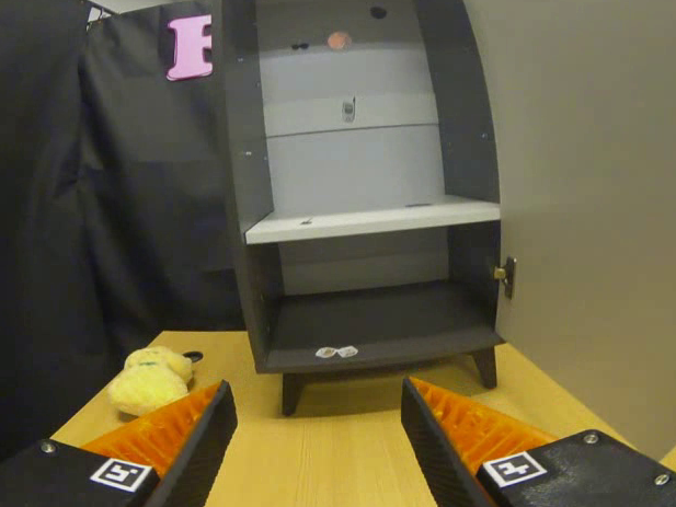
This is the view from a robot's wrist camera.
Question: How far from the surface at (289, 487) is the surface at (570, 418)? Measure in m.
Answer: Straight line: 0.372 m.

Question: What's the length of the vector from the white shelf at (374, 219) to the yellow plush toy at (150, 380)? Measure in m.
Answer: Looks like 0.411 m.

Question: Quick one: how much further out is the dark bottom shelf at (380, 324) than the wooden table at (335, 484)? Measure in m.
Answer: Approximately 0.176 m.

